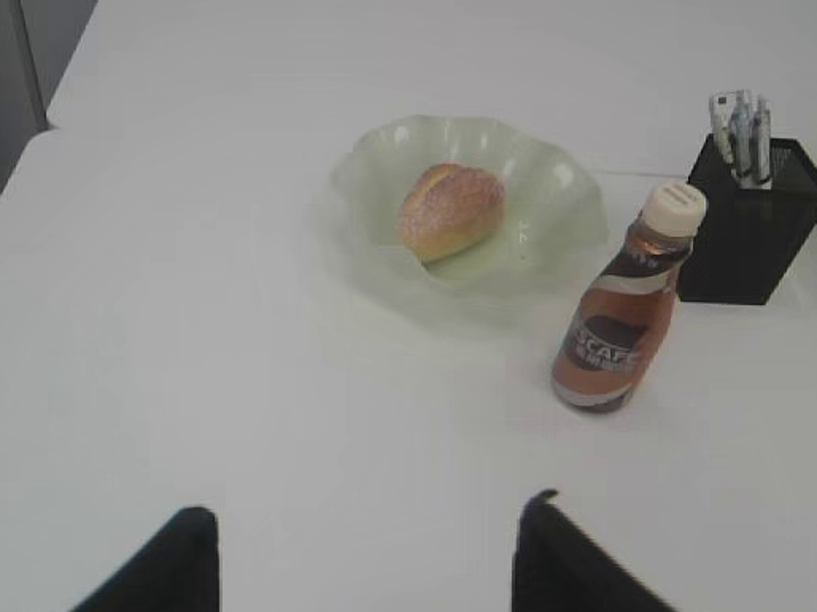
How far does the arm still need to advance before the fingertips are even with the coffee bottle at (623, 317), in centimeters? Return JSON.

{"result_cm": 35.7}

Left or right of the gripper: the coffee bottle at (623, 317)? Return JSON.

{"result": "right"}

